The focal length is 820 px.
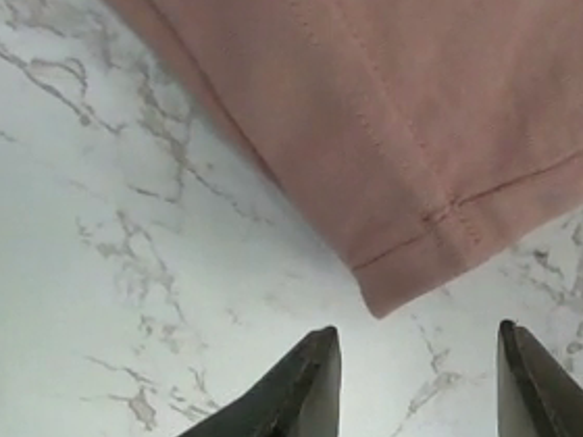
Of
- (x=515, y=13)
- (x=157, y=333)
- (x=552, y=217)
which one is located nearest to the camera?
(x=515, y=13)

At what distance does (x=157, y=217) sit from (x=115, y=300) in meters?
0.02

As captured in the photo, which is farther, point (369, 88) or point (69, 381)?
point (69, 381)

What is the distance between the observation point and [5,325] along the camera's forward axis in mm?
181

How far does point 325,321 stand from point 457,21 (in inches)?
2.80

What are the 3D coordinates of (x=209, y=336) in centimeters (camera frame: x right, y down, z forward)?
(-1.7, 2.5, 18.0)

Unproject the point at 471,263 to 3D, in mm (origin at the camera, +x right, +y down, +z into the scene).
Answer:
(36, 9, 159)

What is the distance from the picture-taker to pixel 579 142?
148 millimetres

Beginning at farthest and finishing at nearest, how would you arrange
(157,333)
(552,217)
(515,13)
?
(157,333), (552,217), (515,13)

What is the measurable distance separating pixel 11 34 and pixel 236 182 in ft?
0.15

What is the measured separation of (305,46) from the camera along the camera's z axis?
0.14 meters

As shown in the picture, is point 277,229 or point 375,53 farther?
point 277,229

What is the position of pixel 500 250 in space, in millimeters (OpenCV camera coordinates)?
(43, 7, 165)

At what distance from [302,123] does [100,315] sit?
0.06 m

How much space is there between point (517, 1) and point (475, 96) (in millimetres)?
19

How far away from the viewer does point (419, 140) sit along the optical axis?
150 mm

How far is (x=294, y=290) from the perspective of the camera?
0.17 metres

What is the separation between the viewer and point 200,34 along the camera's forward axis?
14.1 cm

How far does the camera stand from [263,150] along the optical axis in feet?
0.50

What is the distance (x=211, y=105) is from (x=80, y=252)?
0.04m

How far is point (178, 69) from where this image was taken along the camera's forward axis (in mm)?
146

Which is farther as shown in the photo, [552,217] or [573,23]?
[552,217]

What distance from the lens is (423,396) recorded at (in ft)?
0.62
